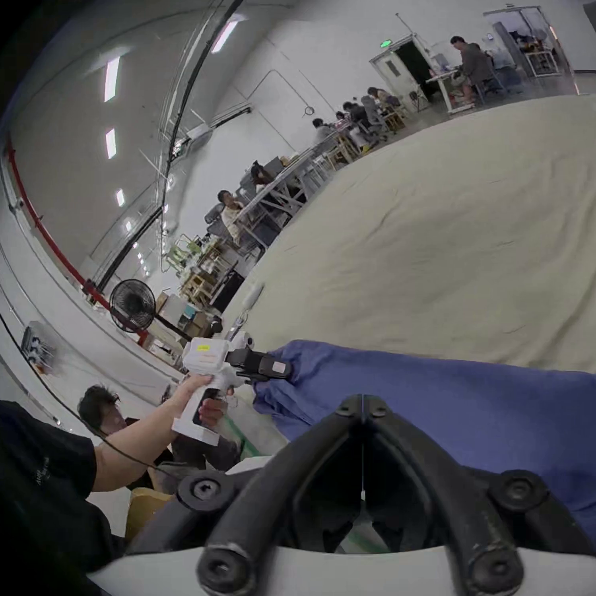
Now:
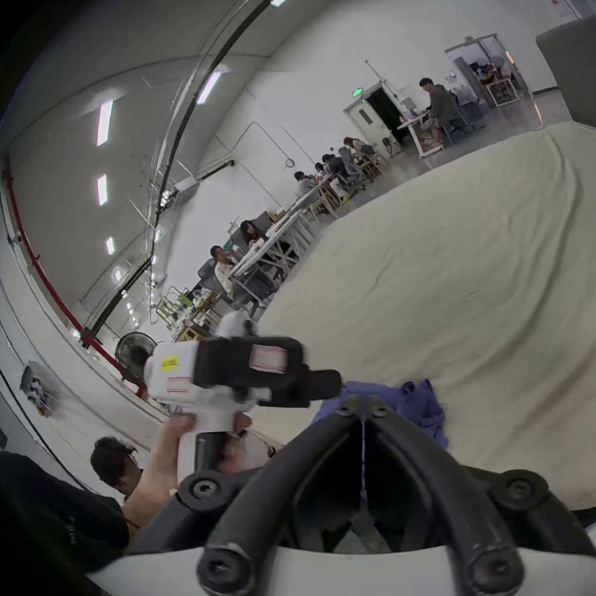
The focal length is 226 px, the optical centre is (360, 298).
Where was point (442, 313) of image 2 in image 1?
[462, 263]
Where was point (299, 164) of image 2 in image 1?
[320, 112]
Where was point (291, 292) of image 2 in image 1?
[291, 234]
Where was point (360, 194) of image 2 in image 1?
[380, 144]
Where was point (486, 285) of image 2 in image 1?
[524, 235]
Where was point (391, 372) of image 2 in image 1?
[387, 334]
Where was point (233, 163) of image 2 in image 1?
[250, 110]
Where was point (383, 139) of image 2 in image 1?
[411, 93]
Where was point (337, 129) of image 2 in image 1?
[362, 79]
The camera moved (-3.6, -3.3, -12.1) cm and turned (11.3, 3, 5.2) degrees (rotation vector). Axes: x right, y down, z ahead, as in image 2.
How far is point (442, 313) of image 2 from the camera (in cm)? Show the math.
Match in image 1: (462, 263)
Lens distortion: too large to triangulate
Estimated depth ≈ 45.6 cm
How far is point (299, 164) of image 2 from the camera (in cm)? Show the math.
Match in image 1: (320, 112)
Lens distortion: too large to triangulate
Estimated depth ≈ 687.9 cm
